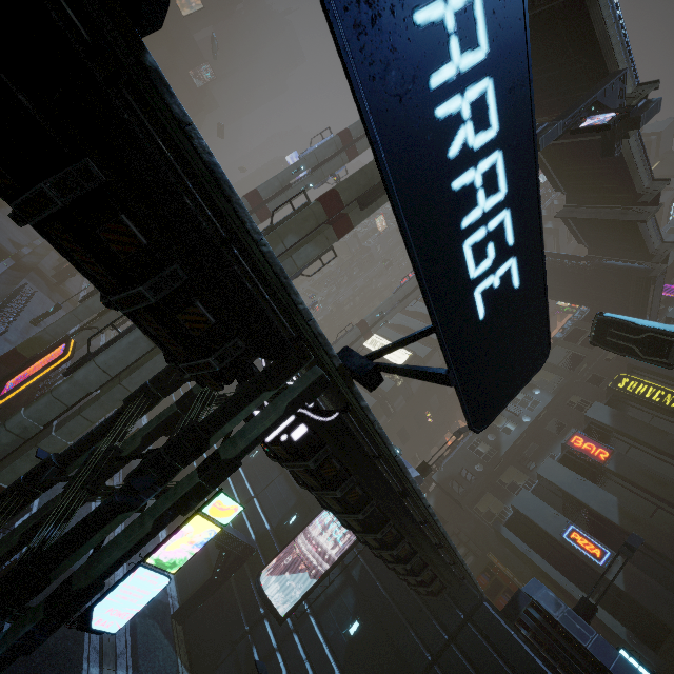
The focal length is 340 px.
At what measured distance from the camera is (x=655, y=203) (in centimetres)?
2117

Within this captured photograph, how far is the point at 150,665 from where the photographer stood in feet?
46.1

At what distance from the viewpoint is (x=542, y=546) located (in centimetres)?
2123

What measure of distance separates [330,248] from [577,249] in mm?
49627

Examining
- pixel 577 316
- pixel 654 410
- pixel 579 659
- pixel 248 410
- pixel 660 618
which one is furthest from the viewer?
pixel 577 316

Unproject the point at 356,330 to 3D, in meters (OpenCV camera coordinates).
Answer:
(1.94, -0.68, 33.62)

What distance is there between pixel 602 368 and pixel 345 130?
30345 mm

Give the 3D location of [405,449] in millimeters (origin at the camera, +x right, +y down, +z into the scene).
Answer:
(8968, 14581, 43812)

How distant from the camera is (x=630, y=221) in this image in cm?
2166

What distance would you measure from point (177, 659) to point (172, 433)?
15.0 m

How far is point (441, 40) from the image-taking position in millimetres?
2713

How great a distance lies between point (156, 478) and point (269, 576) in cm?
1504

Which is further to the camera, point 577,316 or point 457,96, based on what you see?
point 577,316

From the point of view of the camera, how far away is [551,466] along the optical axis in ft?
78.4

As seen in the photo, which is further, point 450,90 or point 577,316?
point 577,316

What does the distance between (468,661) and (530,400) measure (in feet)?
73.2

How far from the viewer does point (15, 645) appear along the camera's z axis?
5320mm

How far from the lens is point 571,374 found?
2969 cm

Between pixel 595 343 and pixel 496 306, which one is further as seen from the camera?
pixel 595 343

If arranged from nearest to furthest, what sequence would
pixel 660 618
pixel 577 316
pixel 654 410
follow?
pixel 660 618 < pixel 654 410 < pixel 577 316

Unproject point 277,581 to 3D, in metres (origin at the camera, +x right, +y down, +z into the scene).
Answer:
(-2.94, 12.11, 16.67)

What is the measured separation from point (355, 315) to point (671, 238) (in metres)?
45.1

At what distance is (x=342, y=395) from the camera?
7316mm
